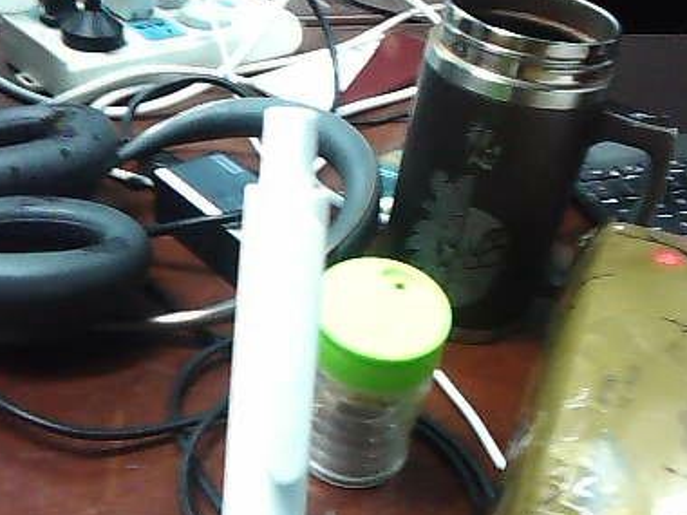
Input: For point column 476, row 279 and the gold box at pixel column 644, row 436, whose distance to the camera is larger? Format: JSON
Output: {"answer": "point column 476, row 279"}
Input: Point column 248, row 394 is how far from the green-lidded jar at pixel column 373, row 373? Measure in inches. Format: JSON
Output: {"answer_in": 7.2}
Input: I need the depth offset of the green-lidded jar at pixel column 373, row 373 relative to the white pen at pixel column 273, row 347, please. Measure in inches. Format: JSON
Output: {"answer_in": 7.1}
Input: Which of point column 248, row 394 and the steel tumbler at pixel column 508, row 165 is at the front, depth-wise? Format: JSON
Output: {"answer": "point column 248, row 394"}
Input: Estimate depth: point column 677, row 317. Measure in inches. Format: JSON
Output: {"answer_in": 11.4}
